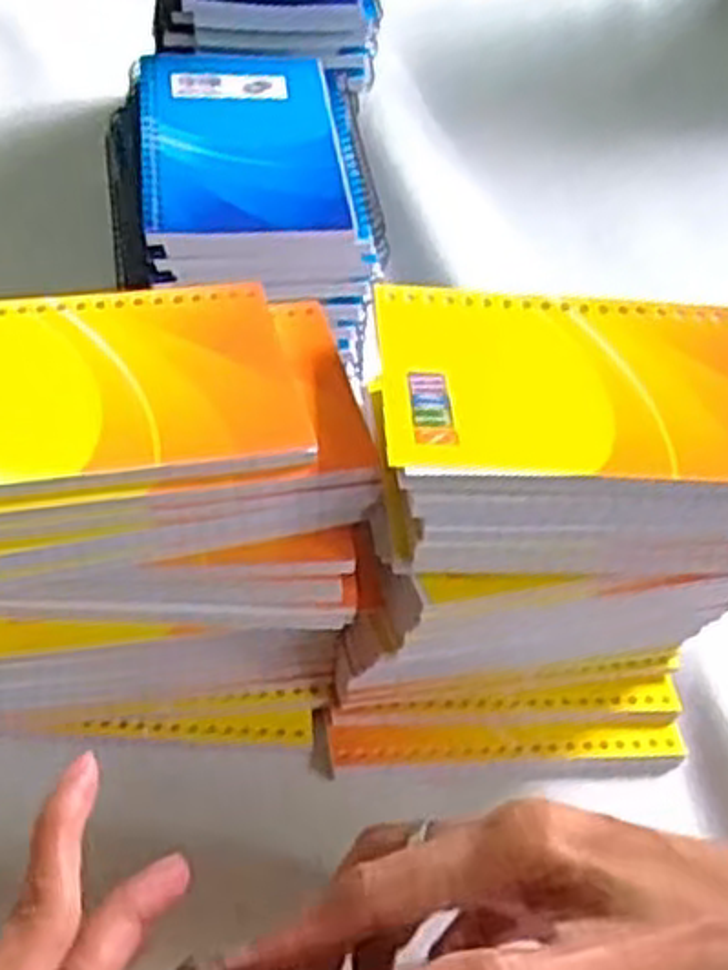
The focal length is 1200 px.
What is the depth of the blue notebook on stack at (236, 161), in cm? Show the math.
Edge pixels: (136, 162), (358, 162)
True span ≈ 9.2 cm
Apparent span = 358 − 136 = 222 px
Distance from the camera = focal length × true span / apparent span = 1200 × 9.2 / 222 = 49.7 cm
